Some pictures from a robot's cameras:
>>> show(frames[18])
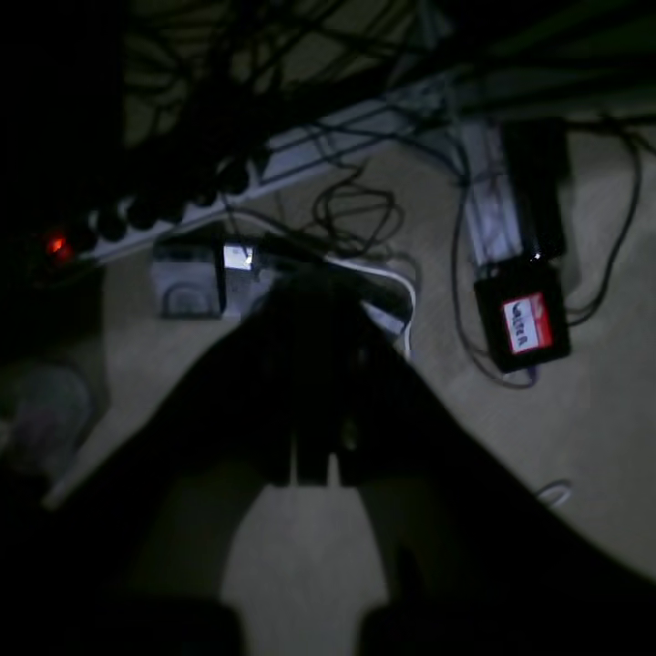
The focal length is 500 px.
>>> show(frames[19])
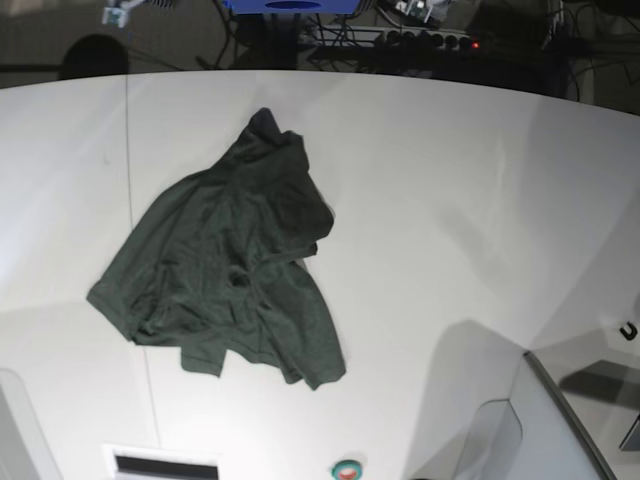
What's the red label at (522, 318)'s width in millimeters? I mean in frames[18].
About 54 millimeters, judging by the image.
